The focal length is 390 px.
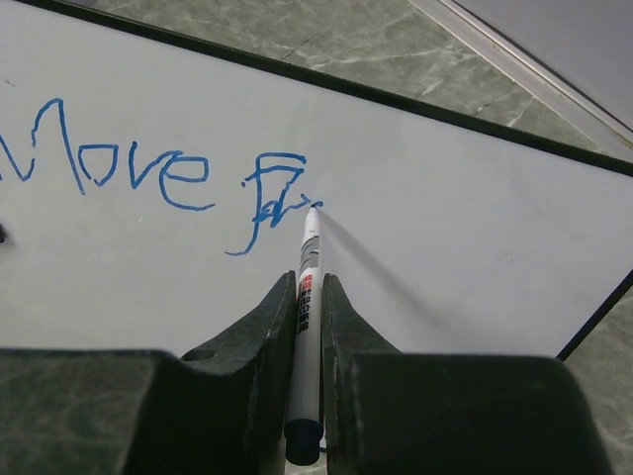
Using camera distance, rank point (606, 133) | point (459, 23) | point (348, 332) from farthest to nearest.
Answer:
point (459, 23) → point (606, 133) → point (348, 332)

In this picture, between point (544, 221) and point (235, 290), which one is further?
point (235, 290)

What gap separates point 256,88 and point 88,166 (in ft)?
0.356

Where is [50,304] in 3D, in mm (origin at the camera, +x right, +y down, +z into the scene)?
(-194, 50, 273)

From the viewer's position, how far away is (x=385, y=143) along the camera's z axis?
18.8cm

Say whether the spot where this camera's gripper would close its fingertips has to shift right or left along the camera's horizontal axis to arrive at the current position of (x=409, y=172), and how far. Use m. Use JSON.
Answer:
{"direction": "right", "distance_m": 0.048}

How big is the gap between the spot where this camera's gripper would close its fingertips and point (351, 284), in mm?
87

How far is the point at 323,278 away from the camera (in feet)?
0.499

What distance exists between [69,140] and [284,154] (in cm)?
11.8

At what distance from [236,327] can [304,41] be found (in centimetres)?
49.6

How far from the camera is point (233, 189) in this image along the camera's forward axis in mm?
210

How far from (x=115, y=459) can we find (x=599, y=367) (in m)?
0.438

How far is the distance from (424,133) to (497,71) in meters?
0.355

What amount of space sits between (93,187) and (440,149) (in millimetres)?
191

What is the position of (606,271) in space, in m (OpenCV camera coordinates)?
(0.156, 0.020, 0.211)

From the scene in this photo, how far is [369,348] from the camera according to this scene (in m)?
0.081

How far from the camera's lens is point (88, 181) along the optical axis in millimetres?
218

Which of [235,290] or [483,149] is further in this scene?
[235,290]

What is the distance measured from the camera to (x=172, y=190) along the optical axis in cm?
21.5

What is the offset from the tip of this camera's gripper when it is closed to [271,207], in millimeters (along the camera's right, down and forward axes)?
(-23, -33, 63)

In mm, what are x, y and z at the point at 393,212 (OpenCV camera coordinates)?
(37, -12, 205)

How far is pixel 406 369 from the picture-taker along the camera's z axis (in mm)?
33

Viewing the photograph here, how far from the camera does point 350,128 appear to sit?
7.32 inches

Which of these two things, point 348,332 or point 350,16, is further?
point 350,16

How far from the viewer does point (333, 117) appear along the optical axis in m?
0.184

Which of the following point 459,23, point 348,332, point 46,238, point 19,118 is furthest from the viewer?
point 459,23

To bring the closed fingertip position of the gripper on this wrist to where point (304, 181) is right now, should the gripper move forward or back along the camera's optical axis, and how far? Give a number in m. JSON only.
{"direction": "forward", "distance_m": 0.053}
